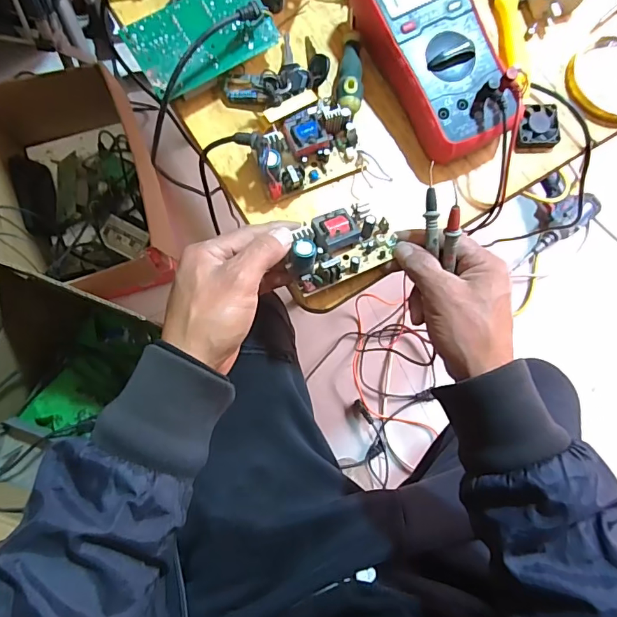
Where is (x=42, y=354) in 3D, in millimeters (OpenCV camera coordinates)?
(-435, 77, 720)

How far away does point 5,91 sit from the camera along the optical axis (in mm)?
831

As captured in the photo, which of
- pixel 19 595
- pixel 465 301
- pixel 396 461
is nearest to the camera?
pixel 19 595

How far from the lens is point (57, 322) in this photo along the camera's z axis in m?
0.731

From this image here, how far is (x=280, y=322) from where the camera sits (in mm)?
434

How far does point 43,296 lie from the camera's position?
0.695m

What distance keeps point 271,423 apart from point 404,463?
21.61 inches

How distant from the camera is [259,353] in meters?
0.418

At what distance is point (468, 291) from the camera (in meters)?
0.330

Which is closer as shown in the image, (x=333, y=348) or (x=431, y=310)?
(x=431, y=310)

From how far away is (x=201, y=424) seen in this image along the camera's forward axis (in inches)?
12.19

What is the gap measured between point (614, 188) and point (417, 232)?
1232 millimetres

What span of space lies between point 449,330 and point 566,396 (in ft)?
1.328

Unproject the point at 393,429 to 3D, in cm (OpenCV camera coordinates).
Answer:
(17.6, 25.0, 90.3)

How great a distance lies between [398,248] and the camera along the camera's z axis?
37.7cm

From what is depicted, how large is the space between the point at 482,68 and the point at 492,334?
9.38 inches

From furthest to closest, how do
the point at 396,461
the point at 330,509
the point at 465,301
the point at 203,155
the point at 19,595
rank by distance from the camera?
the point at 396,461 > the point at 330,509 > the point at 203,155 > the point at 465,301 > the point at 19,595

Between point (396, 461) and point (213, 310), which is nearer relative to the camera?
point (213, 310)

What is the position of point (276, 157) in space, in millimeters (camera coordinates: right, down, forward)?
(-27, -128, 377)

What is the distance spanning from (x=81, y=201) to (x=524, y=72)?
2.599ft

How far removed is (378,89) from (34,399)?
71.6 centimetres

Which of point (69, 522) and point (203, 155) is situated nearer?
point (69, 522)

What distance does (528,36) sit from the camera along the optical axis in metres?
0.443
